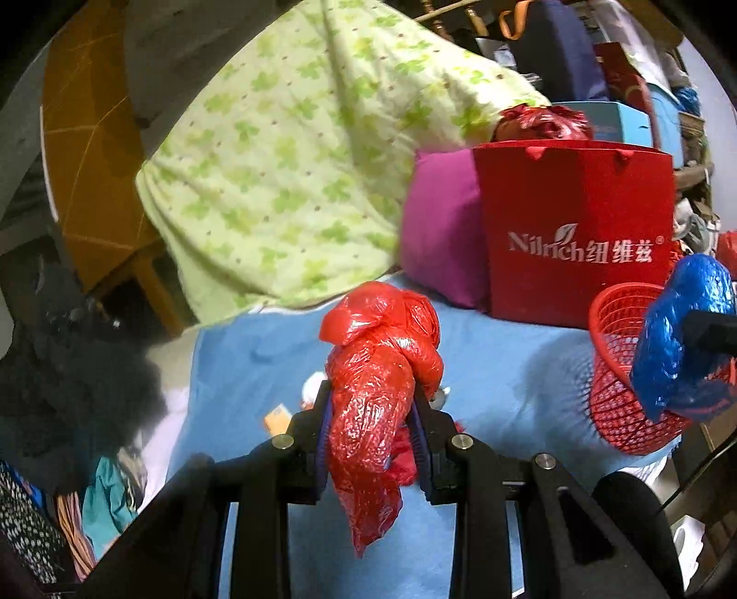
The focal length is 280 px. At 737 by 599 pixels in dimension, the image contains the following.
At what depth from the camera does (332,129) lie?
90.5 cm

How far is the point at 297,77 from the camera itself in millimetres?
797

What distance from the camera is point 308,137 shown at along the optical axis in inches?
35.71

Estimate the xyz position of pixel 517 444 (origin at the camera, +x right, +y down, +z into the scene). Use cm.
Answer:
(18.9, 16.3, 29.4)

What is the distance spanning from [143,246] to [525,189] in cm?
117.1

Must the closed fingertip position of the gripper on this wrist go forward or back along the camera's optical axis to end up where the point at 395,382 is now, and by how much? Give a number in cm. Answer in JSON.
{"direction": "back", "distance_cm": 2.7}

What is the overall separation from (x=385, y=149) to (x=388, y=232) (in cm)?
31.3

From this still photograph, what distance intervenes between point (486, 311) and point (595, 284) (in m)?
0.25

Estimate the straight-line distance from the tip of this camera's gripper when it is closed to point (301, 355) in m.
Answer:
0.55

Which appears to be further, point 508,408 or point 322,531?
point 508,408

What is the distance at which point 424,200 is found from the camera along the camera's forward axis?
0.64 metres

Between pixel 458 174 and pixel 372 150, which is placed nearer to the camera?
pixel 458 174

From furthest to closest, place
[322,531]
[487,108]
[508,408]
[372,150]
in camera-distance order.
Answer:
1. [372,150]
2. [487,108]
3. [508,408]
4. [322,531]

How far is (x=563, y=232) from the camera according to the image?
322 mm

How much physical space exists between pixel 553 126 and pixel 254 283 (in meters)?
0.99

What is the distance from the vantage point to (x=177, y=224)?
34.04 inches

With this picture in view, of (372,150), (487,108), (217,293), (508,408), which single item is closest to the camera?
(508,408)

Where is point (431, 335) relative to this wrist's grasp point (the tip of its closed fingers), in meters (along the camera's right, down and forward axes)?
(0.031, -0.025, 0.004)

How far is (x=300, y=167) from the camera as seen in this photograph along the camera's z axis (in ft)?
3.11

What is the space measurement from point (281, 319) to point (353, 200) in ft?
1.76

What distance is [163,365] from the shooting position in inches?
29.38

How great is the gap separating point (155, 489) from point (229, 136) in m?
1.17

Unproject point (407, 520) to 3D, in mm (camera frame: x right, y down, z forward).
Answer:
(47, 239, 264)

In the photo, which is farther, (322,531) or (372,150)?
(372,150)

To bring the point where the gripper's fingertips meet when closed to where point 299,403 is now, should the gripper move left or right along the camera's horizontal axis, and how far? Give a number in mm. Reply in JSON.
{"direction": "left", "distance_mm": 129}

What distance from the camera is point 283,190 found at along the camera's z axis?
96.9cm

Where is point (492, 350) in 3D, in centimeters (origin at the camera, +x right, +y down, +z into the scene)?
(21.8, 6.1, 45.8)
